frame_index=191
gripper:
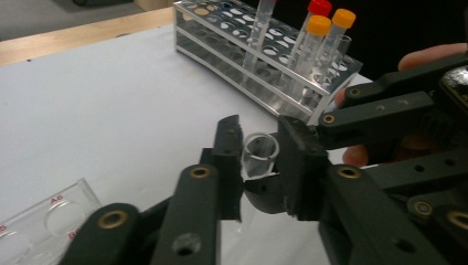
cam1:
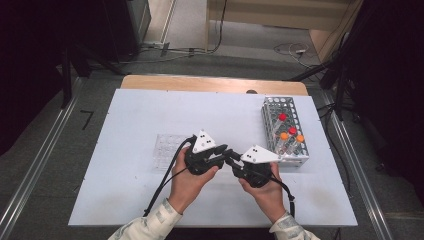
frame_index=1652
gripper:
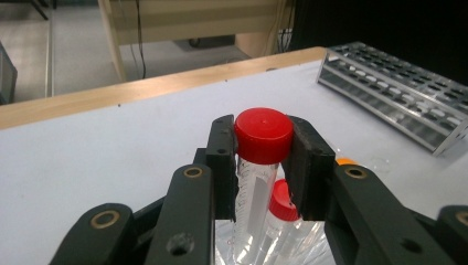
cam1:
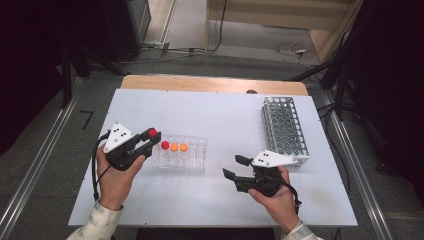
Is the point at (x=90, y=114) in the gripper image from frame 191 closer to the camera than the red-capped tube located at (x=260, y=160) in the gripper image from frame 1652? no
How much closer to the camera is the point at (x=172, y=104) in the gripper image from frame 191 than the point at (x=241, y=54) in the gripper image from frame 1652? 197.4 centimeters
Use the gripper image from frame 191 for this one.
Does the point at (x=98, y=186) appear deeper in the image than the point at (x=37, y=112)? no
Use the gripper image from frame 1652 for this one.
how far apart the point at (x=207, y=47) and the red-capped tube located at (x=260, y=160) 241.8 centimeters
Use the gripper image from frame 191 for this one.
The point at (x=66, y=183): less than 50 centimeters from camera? yes
